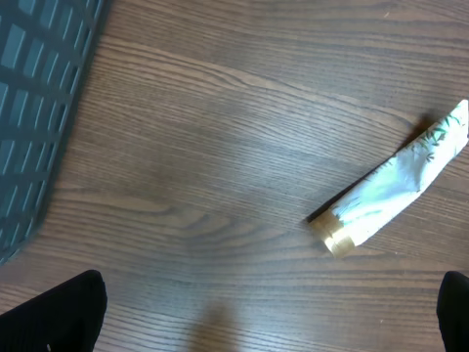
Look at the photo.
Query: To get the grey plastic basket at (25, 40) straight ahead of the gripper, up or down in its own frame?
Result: Up.
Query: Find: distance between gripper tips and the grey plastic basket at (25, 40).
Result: 8.8 in.
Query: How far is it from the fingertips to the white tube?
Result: 10.9 in.
